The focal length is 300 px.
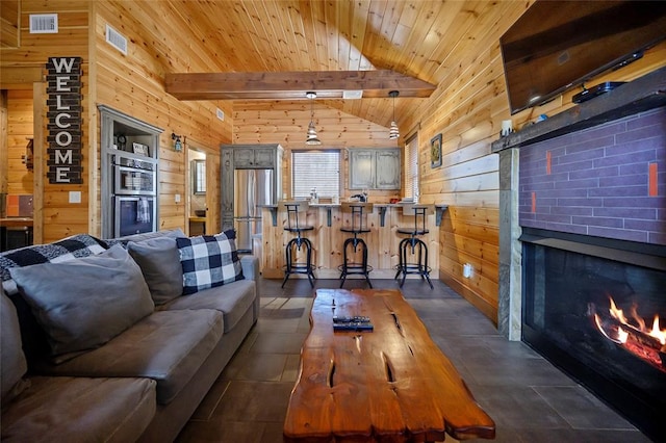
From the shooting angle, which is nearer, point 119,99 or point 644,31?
point 644,31

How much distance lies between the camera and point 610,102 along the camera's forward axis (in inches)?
56.1

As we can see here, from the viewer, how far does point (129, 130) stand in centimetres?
389

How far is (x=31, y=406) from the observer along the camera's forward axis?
0.96 metres

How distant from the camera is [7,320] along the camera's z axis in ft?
3.30

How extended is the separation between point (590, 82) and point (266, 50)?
4773 millimetres

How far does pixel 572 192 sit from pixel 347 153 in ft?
18.4

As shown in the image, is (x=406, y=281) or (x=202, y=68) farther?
(x=202, y=68)

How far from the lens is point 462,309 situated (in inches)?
124

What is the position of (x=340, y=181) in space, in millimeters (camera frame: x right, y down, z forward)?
(188, -963, 7230)

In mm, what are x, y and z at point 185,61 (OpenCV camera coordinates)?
(-2435, -2641, 4973)

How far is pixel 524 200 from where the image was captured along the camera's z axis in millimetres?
2326

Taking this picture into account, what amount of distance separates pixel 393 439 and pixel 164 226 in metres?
4.55

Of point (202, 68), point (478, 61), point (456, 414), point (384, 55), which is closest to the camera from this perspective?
point (456, 414)

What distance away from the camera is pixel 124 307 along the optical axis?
58.5 inches

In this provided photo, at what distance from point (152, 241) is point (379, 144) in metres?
5.89

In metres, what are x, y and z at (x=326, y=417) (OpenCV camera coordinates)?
(-0.02, 0.61, 0.93)

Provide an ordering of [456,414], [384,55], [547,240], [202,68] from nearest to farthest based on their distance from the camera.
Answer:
[456,414]
[547,240]
[384,55]
[202,68]

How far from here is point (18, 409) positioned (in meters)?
0.95

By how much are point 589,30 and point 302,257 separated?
12.5ft

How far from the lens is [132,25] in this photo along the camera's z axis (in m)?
3.78

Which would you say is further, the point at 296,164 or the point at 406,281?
the point at 296,164

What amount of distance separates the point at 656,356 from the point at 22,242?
19.0 ft
